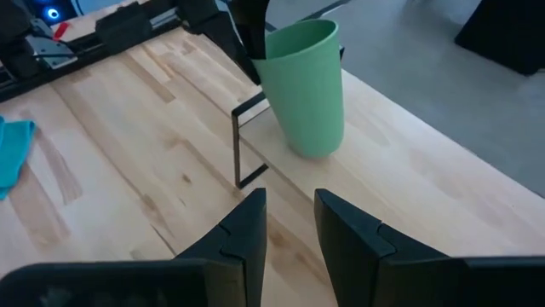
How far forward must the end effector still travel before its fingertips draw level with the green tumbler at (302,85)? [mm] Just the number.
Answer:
150
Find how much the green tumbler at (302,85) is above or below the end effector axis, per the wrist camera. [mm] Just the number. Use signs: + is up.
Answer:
26
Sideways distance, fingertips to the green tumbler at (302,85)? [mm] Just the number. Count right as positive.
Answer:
16
